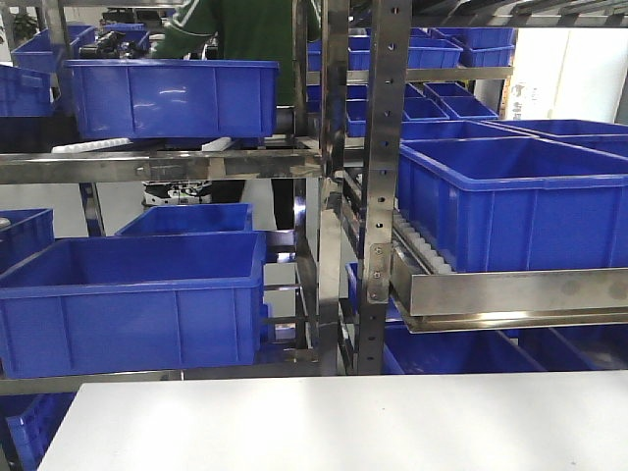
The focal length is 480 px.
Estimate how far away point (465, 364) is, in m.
1.439
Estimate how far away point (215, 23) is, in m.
2.336
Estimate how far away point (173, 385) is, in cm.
78.3
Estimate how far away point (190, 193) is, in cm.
314.3
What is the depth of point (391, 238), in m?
0.865
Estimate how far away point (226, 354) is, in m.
0.886
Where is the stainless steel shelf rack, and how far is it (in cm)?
(429, 298), 75.8 cm
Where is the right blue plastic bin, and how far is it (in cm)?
(502, 203), 74.1 cm
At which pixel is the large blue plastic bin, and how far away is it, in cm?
(141, 301), 85.0 cm
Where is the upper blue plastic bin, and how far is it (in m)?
(113, 98), 1.114 m
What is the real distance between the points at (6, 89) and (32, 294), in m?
0.595
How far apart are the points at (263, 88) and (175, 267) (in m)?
0.473
